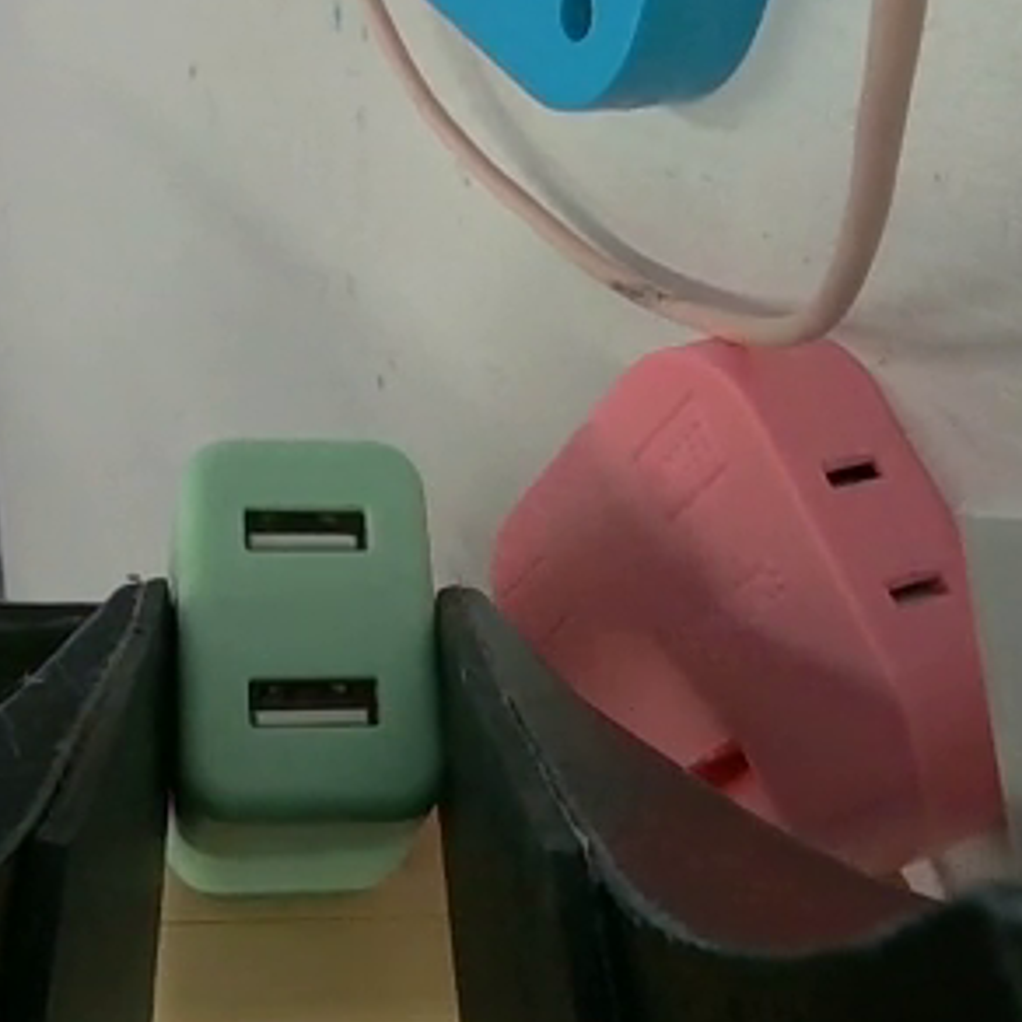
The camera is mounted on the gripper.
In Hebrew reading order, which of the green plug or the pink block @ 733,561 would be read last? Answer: the green plug
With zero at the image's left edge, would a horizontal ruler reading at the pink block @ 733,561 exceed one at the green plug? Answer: yes
